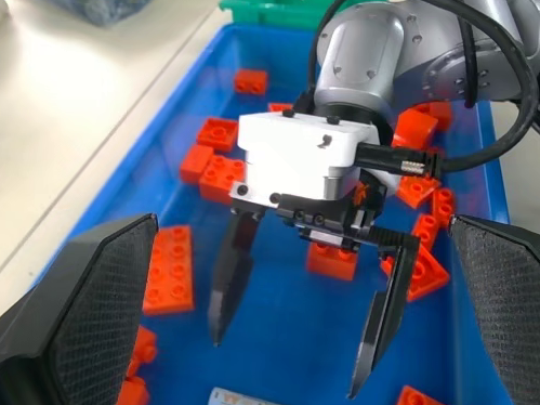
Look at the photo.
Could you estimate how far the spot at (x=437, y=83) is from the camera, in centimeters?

23.1 cm

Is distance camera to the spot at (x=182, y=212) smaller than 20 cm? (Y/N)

N

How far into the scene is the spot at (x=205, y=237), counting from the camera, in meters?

0.299 m

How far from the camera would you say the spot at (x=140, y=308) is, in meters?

0.088 m

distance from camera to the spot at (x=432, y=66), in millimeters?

224 mm

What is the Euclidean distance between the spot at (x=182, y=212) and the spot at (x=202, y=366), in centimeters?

11.5 cm

